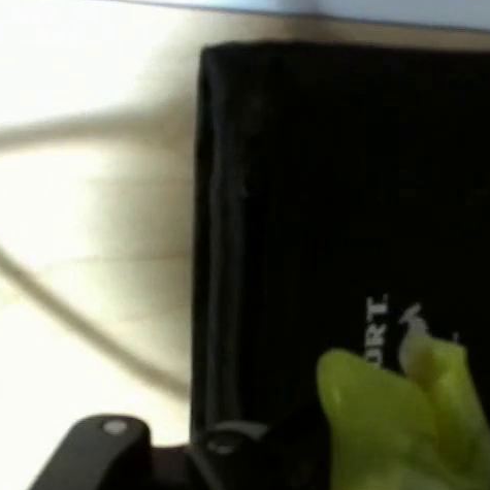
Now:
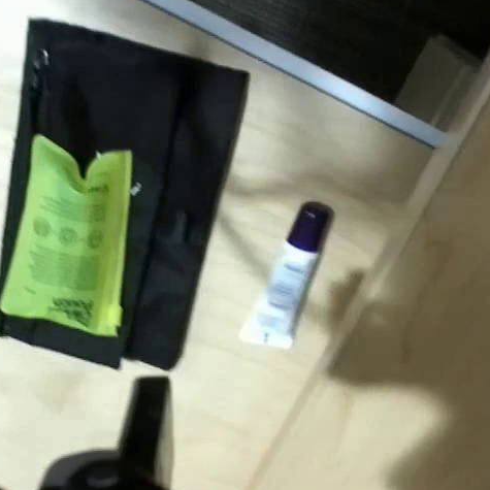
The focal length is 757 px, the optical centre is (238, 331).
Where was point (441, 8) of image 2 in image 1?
out of view
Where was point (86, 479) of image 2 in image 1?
on the gripper
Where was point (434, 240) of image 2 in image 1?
out of view
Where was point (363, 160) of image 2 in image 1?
out of view
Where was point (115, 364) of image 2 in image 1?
out of view
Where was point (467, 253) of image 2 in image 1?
out of view
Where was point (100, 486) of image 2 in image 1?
on the gripper
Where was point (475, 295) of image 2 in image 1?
out of view
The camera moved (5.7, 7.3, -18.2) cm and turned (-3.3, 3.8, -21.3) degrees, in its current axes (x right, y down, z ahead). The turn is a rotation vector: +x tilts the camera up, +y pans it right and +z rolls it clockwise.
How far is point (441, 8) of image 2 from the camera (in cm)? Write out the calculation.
Match in image 1: out of view, so can't triangulate
Estimated depth: about 101.3 cm
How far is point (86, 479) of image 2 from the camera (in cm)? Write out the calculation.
Match in image 1: it moves with the camera, so can't triangulate
Estimated depth: about 11.3 cm
